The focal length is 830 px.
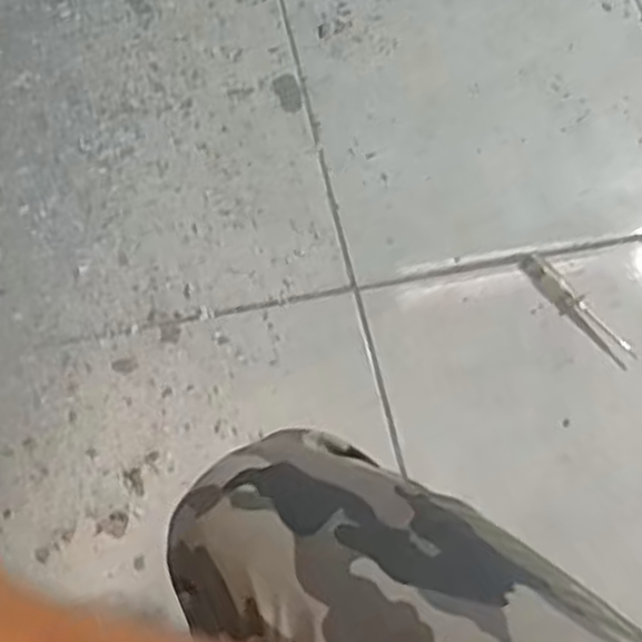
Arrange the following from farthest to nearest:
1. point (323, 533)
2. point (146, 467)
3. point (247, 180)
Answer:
point (247, 180) > point (146, 467) > point (323, 533)

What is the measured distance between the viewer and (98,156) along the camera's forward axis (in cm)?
83.9

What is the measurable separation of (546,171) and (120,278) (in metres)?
0.457

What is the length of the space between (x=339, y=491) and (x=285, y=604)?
0.071 metres

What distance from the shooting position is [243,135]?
858 mm

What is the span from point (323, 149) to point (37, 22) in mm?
352

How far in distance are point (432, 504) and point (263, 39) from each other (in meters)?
0.580

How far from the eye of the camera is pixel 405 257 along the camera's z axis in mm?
842

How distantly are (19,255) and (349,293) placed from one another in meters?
0.331

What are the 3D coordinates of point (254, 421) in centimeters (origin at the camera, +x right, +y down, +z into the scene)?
(-6.3, 9.1, 77.7)

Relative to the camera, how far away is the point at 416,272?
0.836m

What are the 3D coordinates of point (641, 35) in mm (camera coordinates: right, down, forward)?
(358, -322, 936)

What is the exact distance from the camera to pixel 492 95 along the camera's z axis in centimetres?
89.9

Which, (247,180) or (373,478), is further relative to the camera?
(247,180)

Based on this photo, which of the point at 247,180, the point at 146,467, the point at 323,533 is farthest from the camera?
the point at 247,180

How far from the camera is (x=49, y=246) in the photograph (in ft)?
2.653

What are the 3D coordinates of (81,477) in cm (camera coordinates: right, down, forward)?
(-21.7, 14.1, 75.2)

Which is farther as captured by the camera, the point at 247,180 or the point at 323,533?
the point at 247,180

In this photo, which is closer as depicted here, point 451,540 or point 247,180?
point 451,540

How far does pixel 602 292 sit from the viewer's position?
2.736 feet

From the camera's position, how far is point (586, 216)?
86.9 centimetres

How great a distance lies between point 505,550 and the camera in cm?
49.7

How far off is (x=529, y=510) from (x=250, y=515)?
14.88 inches
